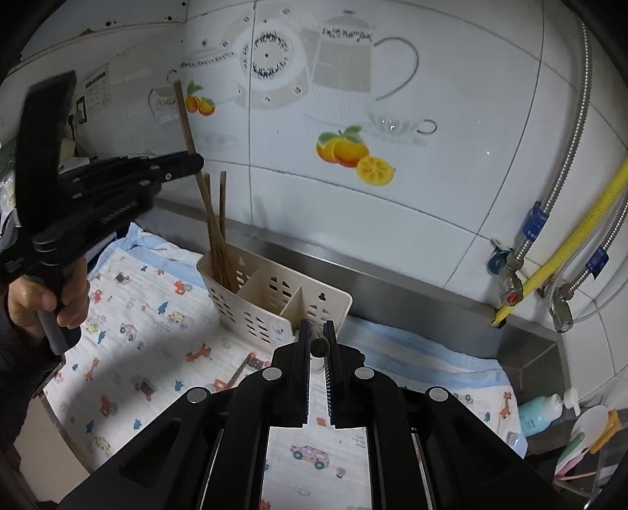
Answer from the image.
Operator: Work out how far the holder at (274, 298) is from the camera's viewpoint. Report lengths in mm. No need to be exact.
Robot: 350 mm
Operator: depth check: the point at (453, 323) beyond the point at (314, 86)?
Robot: Yes
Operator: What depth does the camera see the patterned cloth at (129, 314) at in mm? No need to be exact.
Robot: 366 mm
